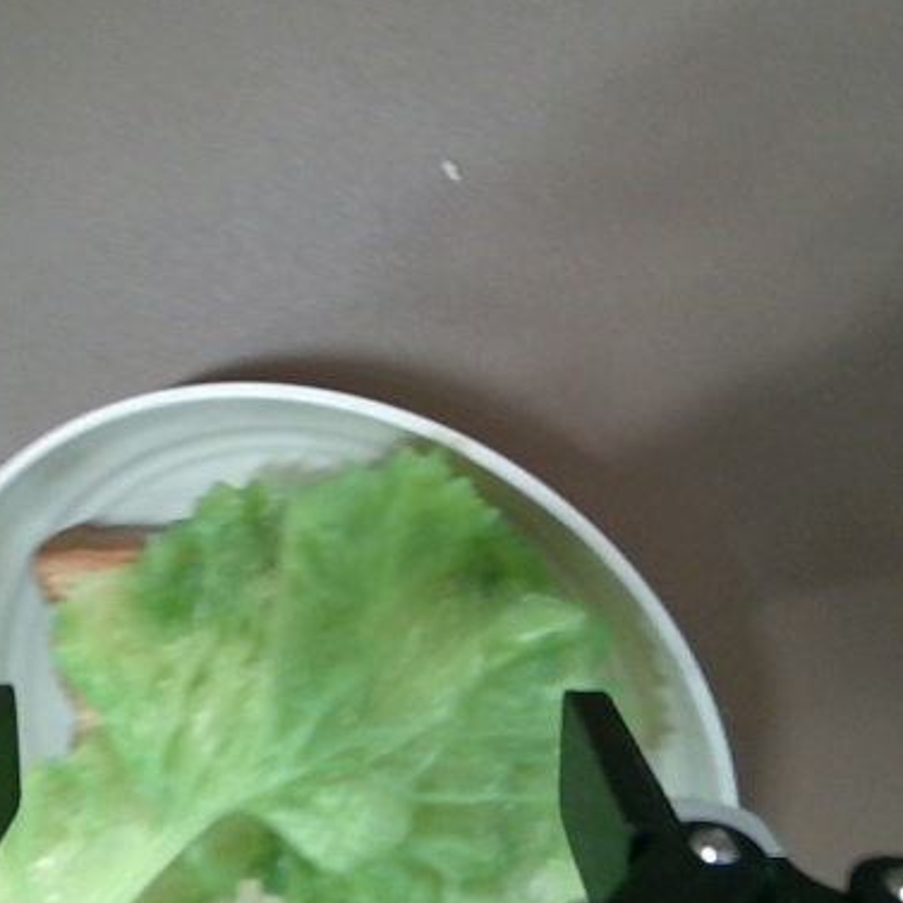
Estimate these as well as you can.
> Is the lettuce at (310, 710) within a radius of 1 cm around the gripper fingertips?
No.
